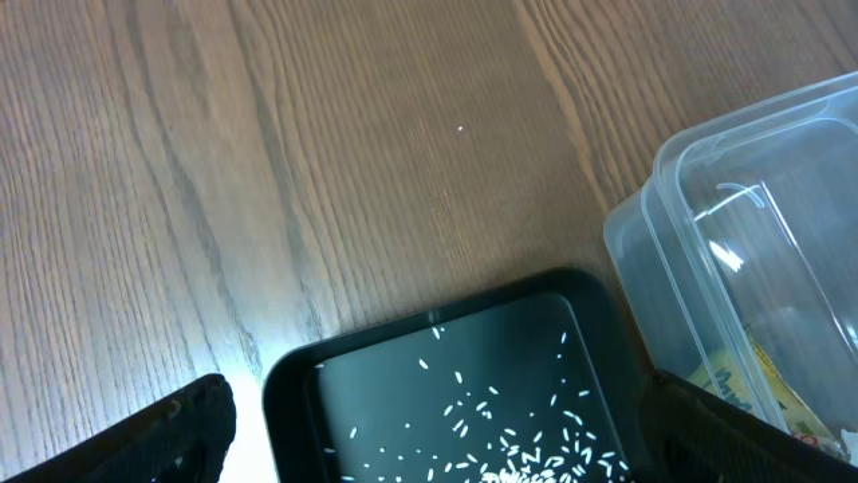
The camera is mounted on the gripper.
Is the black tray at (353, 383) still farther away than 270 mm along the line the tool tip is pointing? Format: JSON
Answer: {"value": false}
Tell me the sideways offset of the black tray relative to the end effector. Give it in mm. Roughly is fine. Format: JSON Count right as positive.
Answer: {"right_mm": -46}
